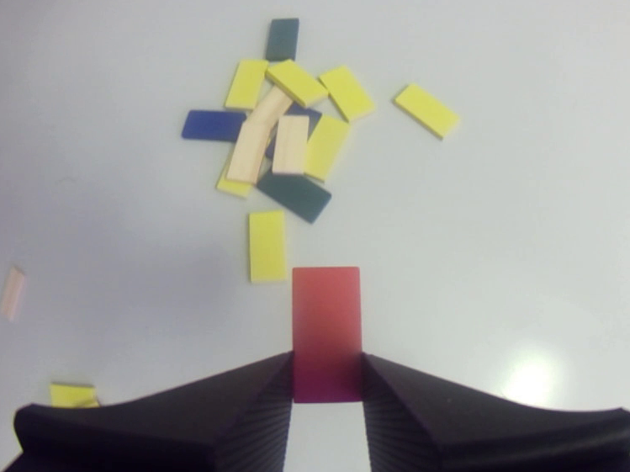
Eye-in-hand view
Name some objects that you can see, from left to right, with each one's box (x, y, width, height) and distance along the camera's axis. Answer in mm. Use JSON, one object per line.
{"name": "light wooden block", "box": [1, 266, 25, 55], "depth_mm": 225}
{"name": "yellow block", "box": [50, 382, 49, 26], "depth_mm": 208}
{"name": "blue block", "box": [182, 110, 64, 32], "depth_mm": 240}
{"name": "yellow block", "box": [216, 156, 38, 43], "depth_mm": 231}
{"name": "yellow block", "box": [225, 60, 43, 50], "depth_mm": 243}
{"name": "light wooden block", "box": [225, 120, 46, 64], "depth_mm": 229}
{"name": "light wooden block", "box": [247, 86, 46, 41], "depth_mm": 240}
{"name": "yellow block", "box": [249, 210, 39, 73], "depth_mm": 226}
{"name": "dark green block", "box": [257, 171, 74, 53], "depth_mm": 230}
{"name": "dark green block", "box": [265, 19, 34, 42], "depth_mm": 252}
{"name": "yellow block", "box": [267, 60, 61, 48], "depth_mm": 240}
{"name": "light wooden block", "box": [272, 115, 38, 59], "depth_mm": 230}
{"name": "yellow block", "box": [304, 114, 46, 68], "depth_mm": 234}
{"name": "yellow block", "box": [319, 66, 55, 56], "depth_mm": 240}
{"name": "yellow block", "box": [394, 83, 65, 56], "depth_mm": 240}

